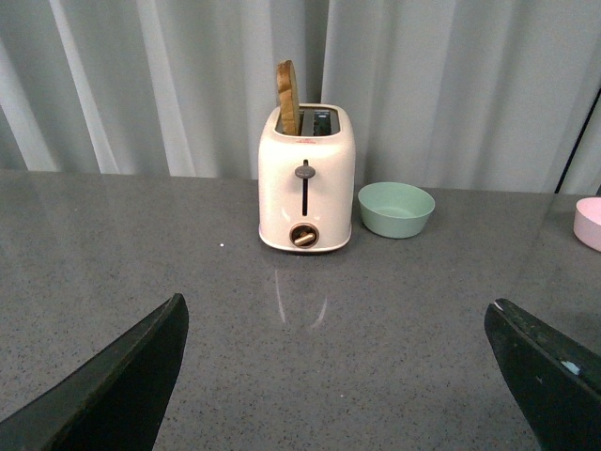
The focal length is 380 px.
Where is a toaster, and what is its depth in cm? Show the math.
Location: (307, 168)
Opposite edges: (258, 178), (353, 178)
Span in pixels = 353 − 258 = 95 px
True span ≈ 12.2 cm
Distance from the camera = focal length × true span / span in pixels = 380 × 12.2 / 95 = 48.8 cm
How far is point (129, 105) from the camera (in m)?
0.716
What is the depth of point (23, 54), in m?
0.665
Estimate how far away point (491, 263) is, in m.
0.532
